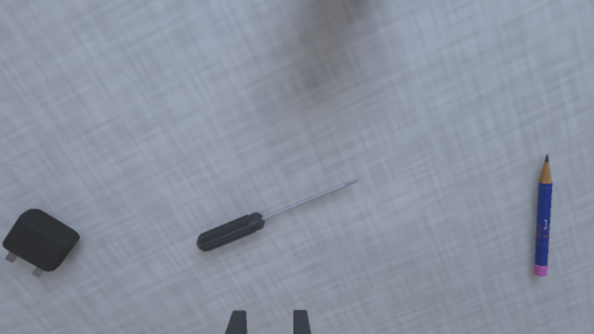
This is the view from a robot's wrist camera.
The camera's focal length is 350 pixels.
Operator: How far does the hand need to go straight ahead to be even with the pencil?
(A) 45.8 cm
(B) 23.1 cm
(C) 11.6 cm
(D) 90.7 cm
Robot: (C)
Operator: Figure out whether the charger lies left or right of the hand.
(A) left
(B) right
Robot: (A)
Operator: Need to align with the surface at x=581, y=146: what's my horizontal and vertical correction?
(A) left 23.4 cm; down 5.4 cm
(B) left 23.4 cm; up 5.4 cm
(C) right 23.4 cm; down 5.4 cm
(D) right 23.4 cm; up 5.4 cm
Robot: (D)
